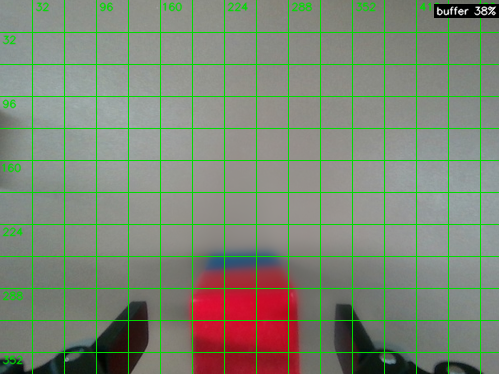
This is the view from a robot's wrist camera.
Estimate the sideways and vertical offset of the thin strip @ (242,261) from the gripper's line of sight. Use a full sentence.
Depth aside, aligning with the thin strip @ (242,261) needs a move of 0.4 cm left and 0.9 cm up.
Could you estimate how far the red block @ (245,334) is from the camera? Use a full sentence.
The camera sees the red block @ (245,334) at a depth of 14.9 cm.
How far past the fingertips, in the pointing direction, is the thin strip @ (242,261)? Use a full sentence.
Looking down the gripper's axis, the fingertips are behind the thin strip @ (242,261) by 5.3 cm.
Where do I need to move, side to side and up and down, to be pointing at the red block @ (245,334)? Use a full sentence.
Before approaching the red block @ (245,334), the arm must first move 0.1 cm right and 0.4 cm down.
